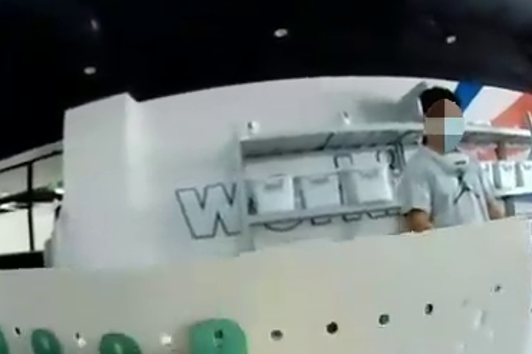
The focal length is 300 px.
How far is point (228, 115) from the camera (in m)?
2.668
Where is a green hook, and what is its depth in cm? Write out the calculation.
Location: (220, 340)
Edges: (189, 348), (248, 340)
Size in the image = √((248 - 189)² + (348 - 340)²) = 60 px
True size ≈ 2.6 cm
Depth = focal length × true size / size in the image = 300 × 2.6 / 60 = 13.0 cm
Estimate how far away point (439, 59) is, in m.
2.060
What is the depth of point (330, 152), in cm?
248.9
